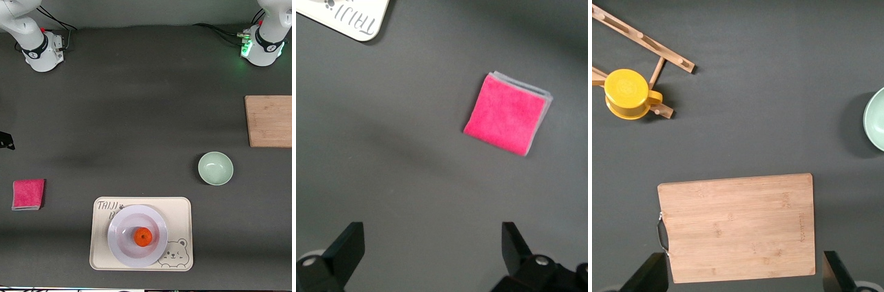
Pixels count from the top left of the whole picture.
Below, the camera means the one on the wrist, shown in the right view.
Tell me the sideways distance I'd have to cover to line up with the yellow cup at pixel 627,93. 21.5 cm left
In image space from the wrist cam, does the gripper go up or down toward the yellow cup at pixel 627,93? up
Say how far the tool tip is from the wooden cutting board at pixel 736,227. 43.2 cm
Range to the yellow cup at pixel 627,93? 44.1 cm
